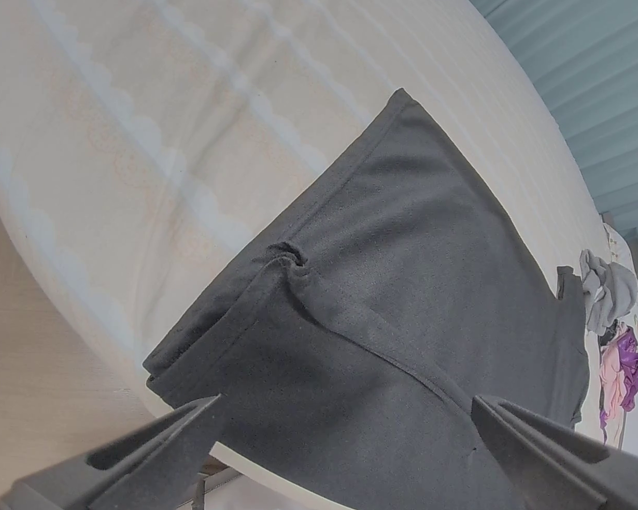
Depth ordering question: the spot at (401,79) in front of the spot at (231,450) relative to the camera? Nope
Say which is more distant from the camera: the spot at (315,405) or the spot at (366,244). The spot at (366,244)
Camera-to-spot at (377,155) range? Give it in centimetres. 20.6 cm
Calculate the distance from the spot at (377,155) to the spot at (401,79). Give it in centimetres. 13.9 cm
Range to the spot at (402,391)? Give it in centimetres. 15.8 cm
